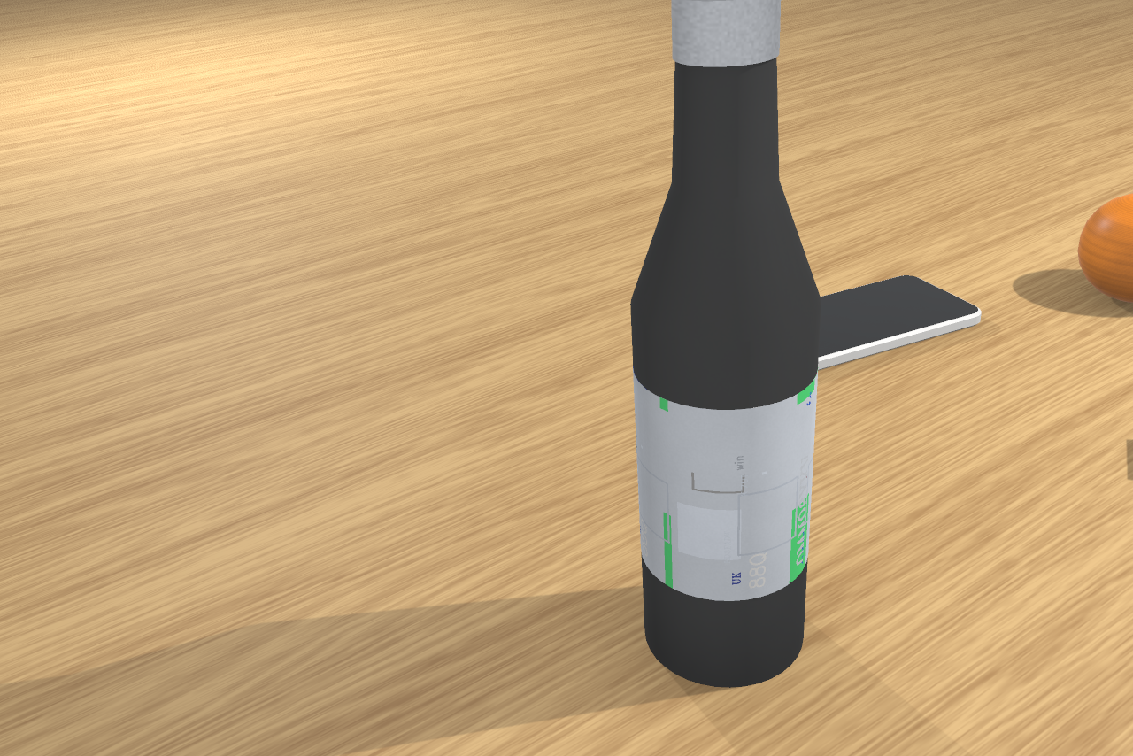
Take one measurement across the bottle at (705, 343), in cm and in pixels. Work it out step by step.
Real size ≈ 5.7 cm
Edges: (632, 343), (818, 343)
Apparent size = 818 − 632 = 186 px
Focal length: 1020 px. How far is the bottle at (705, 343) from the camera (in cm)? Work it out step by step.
Distance = focal length × real size ÷ apparent size = 1020 × 5.7 ÷ 186 = 31.3 cm
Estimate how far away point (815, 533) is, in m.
0.44
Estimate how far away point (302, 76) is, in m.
1.39
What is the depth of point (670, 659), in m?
0.37
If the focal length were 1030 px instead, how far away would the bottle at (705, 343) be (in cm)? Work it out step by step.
Distance = focal length × real size ÷ apparent size = 1030 × 5.7 ÷ 186 = 31.6 cm
